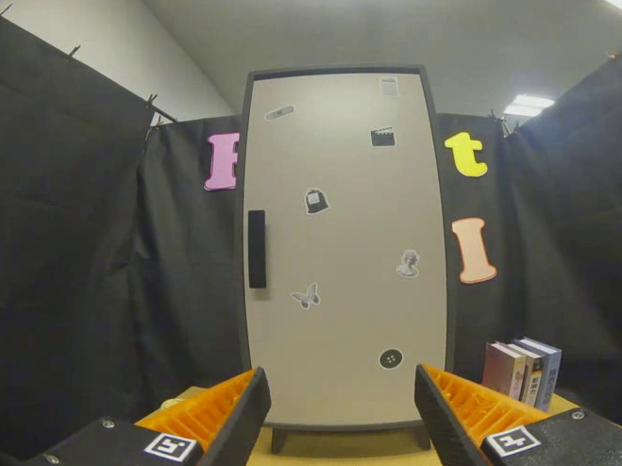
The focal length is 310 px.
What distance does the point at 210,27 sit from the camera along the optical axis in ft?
6.321

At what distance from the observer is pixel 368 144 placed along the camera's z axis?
0.525 metres

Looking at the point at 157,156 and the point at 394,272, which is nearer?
the point at 394,272

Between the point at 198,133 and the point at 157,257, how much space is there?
65.7 centimetres

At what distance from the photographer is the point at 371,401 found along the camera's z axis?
0.458m

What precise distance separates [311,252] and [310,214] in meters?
0.073

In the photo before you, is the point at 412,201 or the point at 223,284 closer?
the point at 412,201

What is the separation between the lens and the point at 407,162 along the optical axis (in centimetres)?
51.0

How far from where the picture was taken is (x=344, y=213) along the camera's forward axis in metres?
0.514

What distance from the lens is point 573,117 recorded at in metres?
0.679

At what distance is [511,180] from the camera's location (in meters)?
1.095

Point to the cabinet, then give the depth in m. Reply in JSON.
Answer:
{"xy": [346, 247], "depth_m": 0.506}

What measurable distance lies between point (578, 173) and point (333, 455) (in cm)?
113.8

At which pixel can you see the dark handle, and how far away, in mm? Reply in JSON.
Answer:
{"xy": [257, 248], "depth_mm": 509}

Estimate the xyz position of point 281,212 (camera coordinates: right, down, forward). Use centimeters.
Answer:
(-5.1, -4.0, 52.8)

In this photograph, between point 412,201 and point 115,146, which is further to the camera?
point 115,146

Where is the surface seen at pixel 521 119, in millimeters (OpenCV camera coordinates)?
(895, -584, 1033)

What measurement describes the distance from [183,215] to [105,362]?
0.828 meters

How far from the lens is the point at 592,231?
0.644 m
